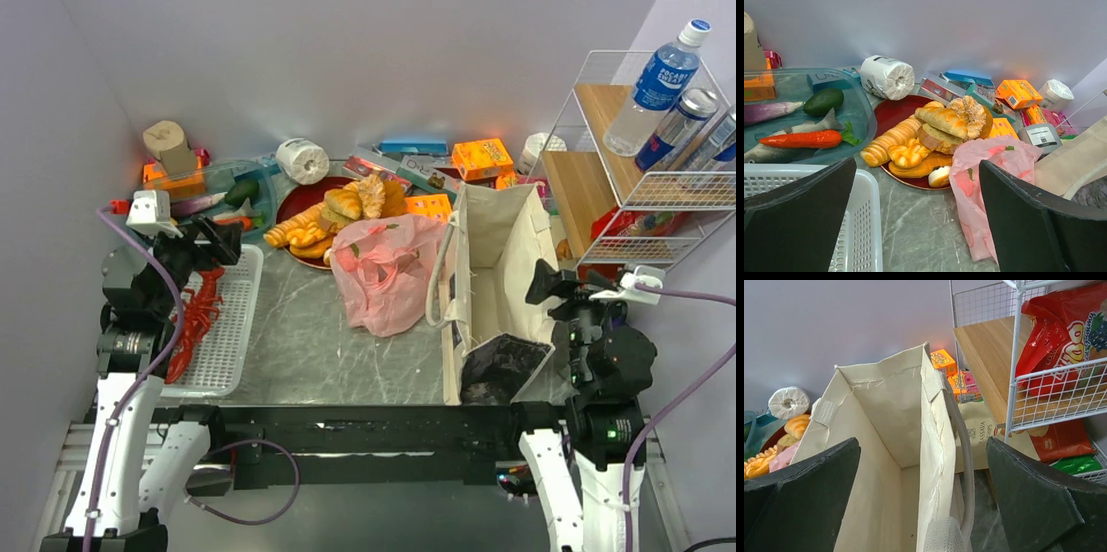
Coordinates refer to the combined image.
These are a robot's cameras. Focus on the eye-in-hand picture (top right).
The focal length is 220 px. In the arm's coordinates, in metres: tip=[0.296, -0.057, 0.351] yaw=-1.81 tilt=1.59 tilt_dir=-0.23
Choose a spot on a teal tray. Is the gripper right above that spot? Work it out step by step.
Teal tray: at (857, 102)
Where the gripper would land: (866, 252)
Offset right in the image ≈ -0.078 m
Offset up in the image ≈ 0.333 m
Image right, in the arm's axes = (cos(yaw), sin(yaw)) = (cos(-1.81), sin(-1.81)) = (-0.237, -0.972)
Image up, in the arm's axes = (-sin(yaw), cos(yaw)) = (0.972, -0.237)
Move = offset right × image right + offset up × image up = -0.078 × (-0.237, -0.972) + 0.333 × (0.972, -0.237) = (0.342, -0.003) m
Target = tip + move = (0.296, -0.057) + (0.342, -0.003) = (0.638, -0.060) m
Distance to move = √(0.342² + (-0.003)²) = 0.342 m
Lined up (within 0.02 m)? 0.342 ≥ 0.02, so no
